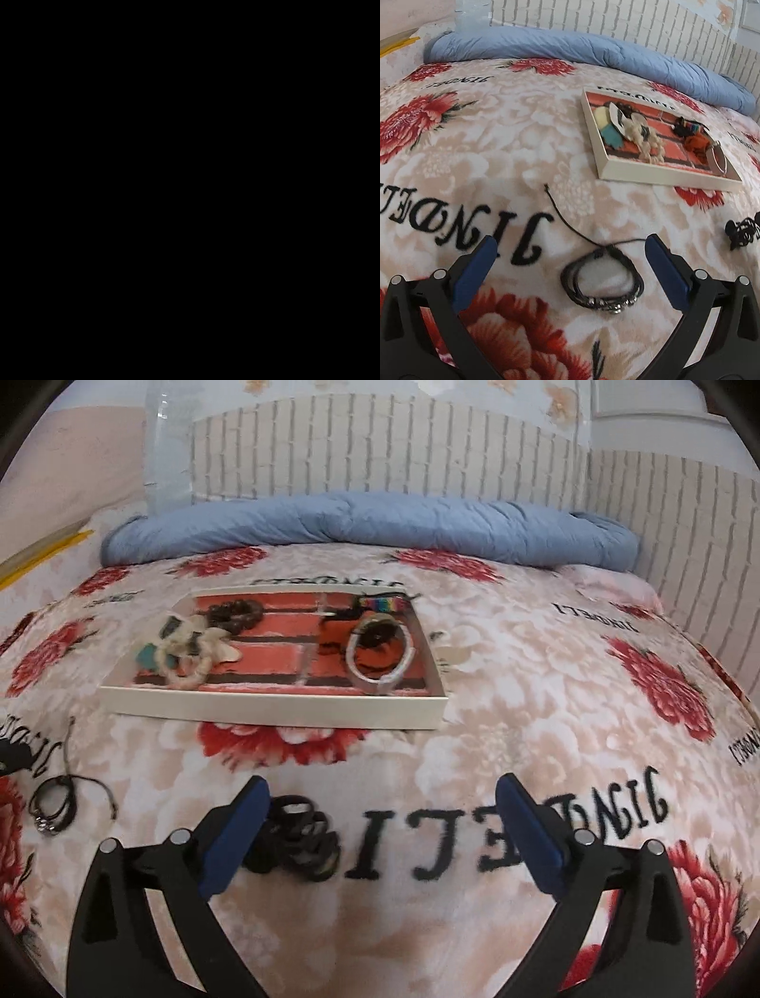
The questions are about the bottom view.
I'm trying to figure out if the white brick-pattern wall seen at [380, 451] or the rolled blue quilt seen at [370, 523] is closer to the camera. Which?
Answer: the rolled blue quilt
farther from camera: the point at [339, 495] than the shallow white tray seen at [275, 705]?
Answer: yes
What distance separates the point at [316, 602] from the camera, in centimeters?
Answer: 39.9 cm
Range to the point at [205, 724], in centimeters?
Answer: 21.6 cm
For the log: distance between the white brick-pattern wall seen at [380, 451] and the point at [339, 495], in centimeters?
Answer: 39.7 cm
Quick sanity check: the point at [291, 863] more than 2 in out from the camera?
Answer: yes
